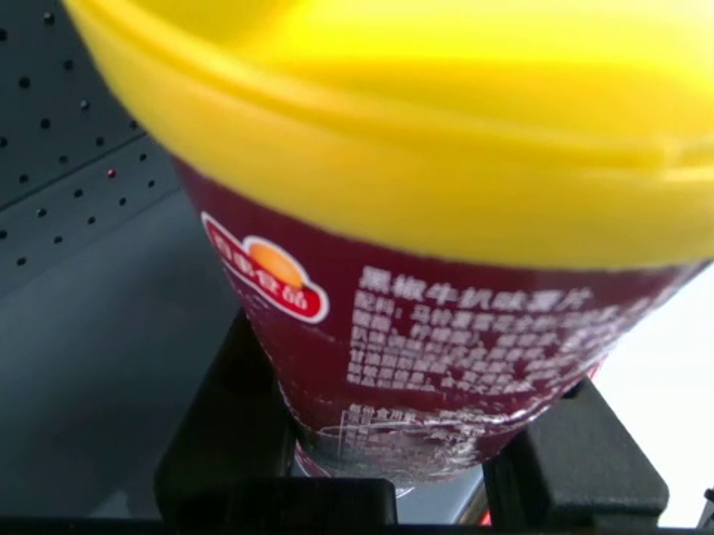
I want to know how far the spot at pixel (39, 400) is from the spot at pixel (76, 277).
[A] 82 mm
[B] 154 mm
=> A
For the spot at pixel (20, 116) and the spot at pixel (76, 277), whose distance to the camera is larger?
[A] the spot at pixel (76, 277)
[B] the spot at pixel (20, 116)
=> A
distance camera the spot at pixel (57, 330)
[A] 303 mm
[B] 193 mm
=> A
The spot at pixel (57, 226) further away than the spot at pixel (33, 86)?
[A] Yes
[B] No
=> A
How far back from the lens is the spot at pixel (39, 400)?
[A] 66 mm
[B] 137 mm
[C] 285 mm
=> C
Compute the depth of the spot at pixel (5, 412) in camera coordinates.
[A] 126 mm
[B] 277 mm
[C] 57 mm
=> B
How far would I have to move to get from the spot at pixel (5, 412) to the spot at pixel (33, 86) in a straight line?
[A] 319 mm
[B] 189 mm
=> B
